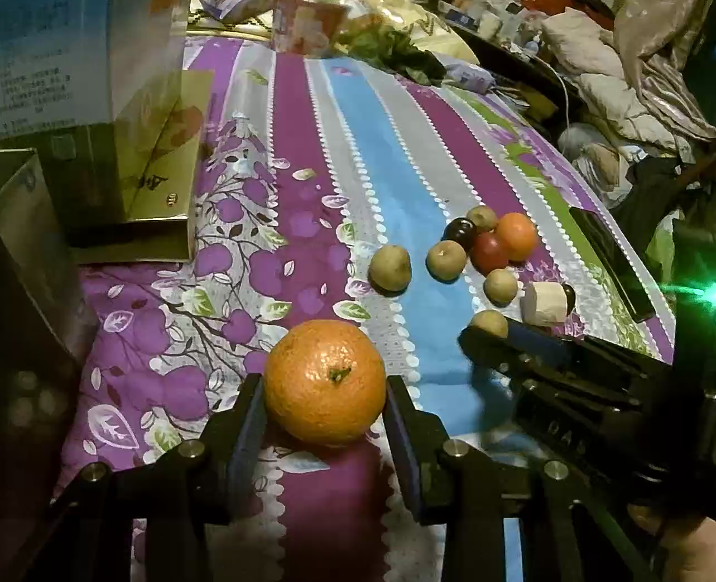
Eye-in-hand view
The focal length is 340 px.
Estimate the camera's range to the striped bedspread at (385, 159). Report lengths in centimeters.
29.3cm
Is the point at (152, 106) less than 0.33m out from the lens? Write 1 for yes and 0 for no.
1
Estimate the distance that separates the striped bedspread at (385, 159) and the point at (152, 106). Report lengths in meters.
0.202m
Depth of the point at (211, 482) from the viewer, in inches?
2.5in
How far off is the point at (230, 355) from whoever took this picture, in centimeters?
14.7cm
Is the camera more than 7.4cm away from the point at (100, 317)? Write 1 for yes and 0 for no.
1
